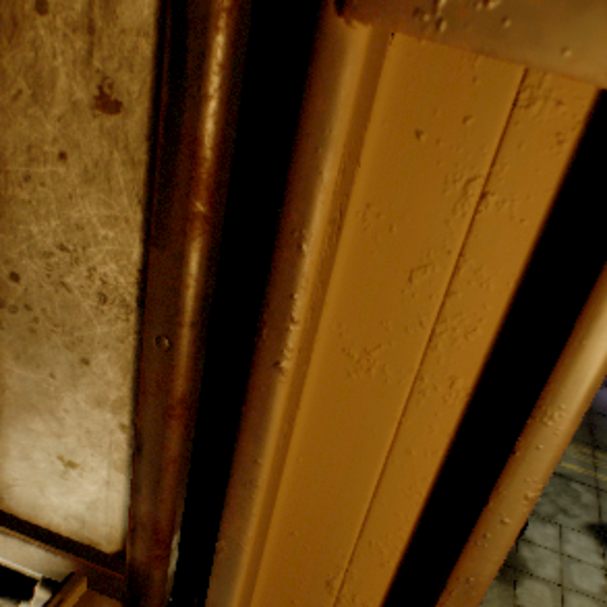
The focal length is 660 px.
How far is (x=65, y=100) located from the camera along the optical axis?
1086 mm

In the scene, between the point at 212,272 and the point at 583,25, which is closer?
the point at 583,25

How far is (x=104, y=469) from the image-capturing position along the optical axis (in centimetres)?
138

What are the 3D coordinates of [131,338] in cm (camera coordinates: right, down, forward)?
(-32, 7, 122)

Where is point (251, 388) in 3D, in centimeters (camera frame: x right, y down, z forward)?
(-9, 15, 109)

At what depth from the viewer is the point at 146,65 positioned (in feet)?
3.37

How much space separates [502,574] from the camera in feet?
32.3

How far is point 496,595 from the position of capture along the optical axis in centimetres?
943

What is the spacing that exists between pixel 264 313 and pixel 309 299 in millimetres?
74

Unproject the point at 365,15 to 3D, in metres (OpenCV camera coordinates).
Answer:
(0.07, -0.32, 0.82)

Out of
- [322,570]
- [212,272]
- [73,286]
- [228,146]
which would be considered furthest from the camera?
[322,570]

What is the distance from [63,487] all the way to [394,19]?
1.16m

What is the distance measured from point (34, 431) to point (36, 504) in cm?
22

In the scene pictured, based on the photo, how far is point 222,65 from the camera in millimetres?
940

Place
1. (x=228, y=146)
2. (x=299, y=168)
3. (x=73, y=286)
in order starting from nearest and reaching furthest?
1. (x=299, y=168)
2. (x=228, y=146)
3. (x=73, y=286)

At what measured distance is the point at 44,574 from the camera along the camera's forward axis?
4.94 ft

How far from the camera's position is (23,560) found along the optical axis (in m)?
1.51

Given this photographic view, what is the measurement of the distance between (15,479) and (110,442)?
0.32 metres

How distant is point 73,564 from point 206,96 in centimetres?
109

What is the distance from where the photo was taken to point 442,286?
110 cm

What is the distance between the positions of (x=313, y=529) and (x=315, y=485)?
0.12 meters

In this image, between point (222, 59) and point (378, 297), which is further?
point (378, 297)

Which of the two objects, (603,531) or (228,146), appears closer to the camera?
(228,146)
